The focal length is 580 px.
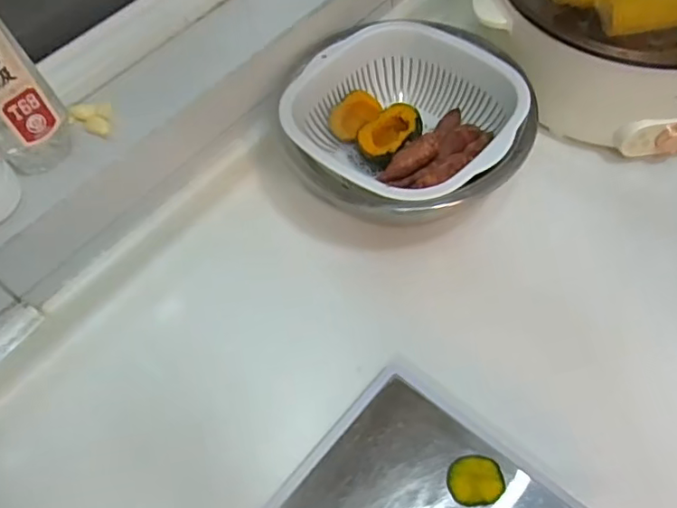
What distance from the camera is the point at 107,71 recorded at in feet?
2.123

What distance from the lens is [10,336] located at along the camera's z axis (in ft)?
1.918

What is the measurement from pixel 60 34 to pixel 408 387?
1.642 ft

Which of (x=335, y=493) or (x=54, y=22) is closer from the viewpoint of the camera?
(x=335, y=493)

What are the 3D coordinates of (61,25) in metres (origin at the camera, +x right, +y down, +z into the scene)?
(-0.280, -0.232, 0.612)

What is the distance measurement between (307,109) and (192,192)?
0.166m

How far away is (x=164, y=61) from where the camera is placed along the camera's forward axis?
66.7 cm

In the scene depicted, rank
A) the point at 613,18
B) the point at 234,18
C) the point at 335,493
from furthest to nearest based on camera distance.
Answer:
the point at 234,18 → the point at 613,18 → the point at 335,493

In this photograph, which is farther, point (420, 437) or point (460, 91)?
point (460, 91)

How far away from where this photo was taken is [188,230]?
69.2 cm

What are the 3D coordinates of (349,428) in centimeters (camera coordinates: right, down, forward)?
(1.1, 15.9, 53.2)

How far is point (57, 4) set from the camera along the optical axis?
23.66 inches

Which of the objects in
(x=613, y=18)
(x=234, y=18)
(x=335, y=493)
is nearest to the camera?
(x=335, y=493)

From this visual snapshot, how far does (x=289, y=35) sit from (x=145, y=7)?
6.32 inches

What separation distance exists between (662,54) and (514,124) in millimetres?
188

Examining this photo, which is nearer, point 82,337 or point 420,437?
point 420,437

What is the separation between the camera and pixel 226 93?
67.7 cm

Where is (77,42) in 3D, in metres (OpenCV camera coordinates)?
(-0.273, -0.221, 0.629)

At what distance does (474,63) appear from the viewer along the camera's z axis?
68.7cm

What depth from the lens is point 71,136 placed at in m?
0.593

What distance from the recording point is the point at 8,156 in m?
0.569

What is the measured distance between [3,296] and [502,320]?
52.9 cm

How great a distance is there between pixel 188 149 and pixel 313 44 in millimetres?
209
